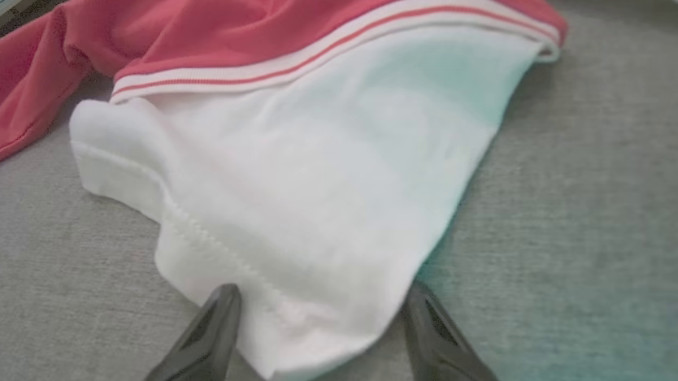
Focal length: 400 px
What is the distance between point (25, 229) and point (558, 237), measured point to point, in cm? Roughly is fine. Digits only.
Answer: 18
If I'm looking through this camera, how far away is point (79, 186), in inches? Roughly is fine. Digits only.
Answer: 6
